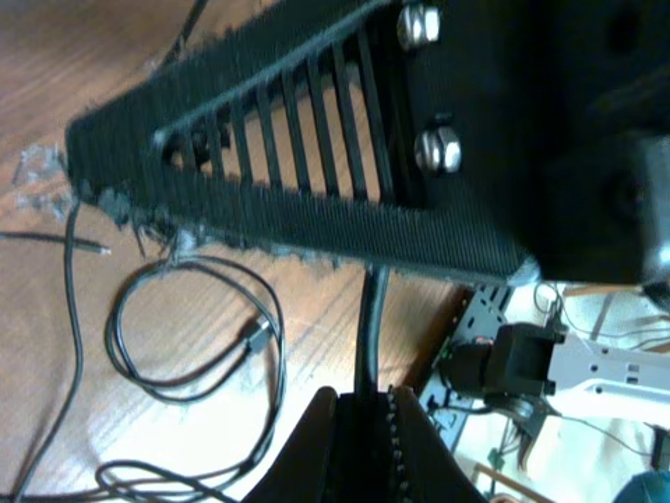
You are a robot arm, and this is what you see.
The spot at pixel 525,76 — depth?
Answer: approximately 7.1 centimeters
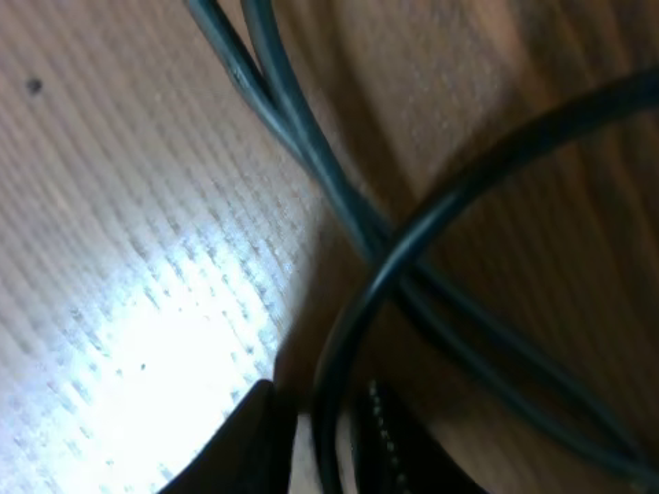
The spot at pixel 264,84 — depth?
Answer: approximately 8.5 centimeters
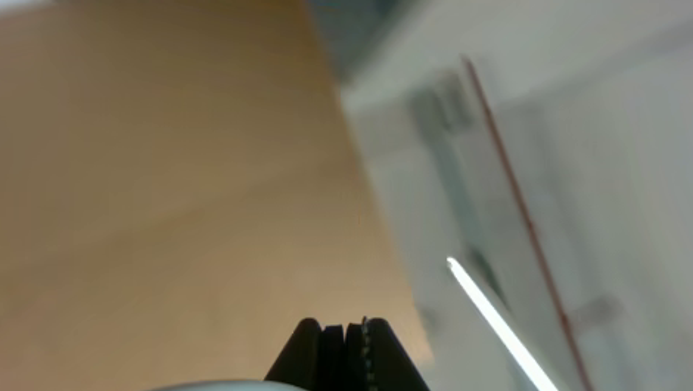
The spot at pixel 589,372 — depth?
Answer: approximately 264.6 centimeters
